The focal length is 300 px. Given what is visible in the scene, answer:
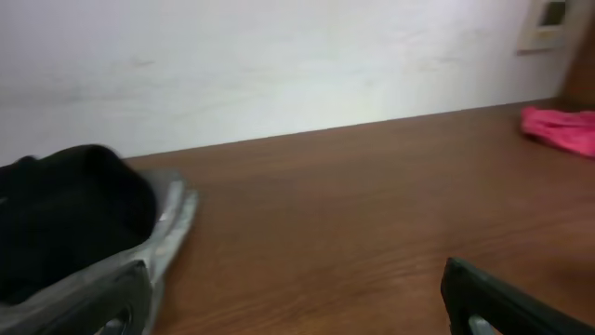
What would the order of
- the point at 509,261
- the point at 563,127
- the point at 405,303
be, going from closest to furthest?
the point at 405,303 < the point at 509,261 < the point at 563,127

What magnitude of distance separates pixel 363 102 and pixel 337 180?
0.897ft

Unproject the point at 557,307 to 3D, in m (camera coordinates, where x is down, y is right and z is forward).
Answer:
(0.131, 0.243, 0.281)

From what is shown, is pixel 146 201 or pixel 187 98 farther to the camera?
pixel 187 98

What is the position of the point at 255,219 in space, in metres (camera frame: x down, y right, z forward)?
(0.068, -0.058, 0.404)

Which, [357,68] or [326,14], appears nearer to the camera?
[326,14]

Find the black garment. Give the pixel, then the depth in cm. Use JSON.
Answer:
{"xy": [65, 224], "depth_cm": 28.8}

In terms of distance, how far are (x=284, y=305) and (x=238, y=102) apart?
41.6 cm

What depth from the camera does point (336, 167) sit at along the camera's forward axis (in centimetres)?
52.5

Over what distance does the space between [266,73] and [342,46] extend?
0.545ft

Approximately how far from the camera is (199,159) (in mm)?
561

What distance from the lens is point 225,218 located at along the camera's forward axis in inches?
16.02

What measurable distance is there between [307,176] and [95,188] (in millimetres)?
293

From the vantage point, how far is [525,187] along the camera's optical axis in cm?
46.0

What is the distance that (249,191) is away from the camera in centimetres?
46.4

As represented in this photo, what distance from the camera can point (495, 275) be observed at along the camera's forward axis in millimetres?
315

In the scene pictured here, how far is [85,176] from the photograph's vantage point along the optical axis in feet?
1.114

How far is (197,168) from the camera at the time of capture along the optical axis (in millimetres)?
528
